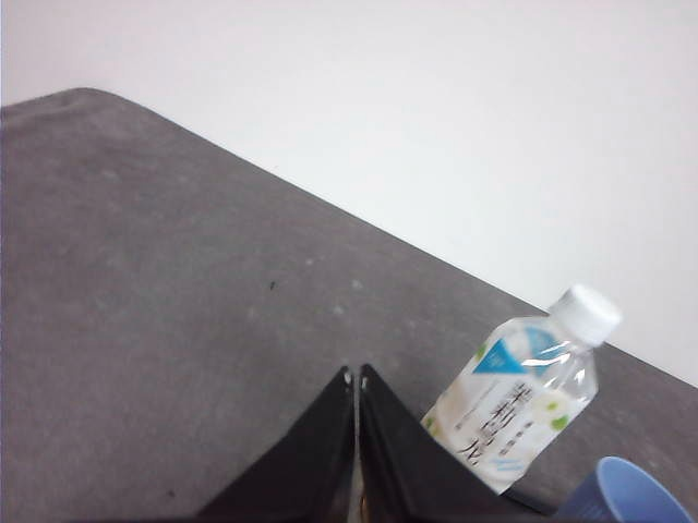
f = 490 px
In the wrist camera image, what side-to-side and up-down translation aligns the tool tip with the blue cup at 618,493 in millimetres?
189 mm to the right / 213 mm down
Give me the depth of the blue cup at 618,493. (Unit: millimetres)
361 mm
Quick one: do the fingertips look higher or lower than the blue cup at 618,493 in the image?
higher
